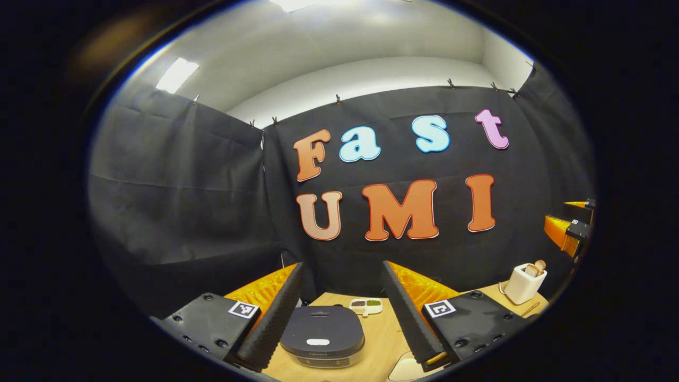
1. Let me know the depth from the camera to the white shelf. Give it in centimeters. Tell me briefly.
I don't see a white shelf.
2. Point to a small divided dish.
[366, 306]
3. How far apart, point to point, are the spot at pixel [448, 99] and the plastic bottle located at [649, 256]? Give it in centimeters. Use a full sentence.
I can't tell, because I don't see any plastic bottle.
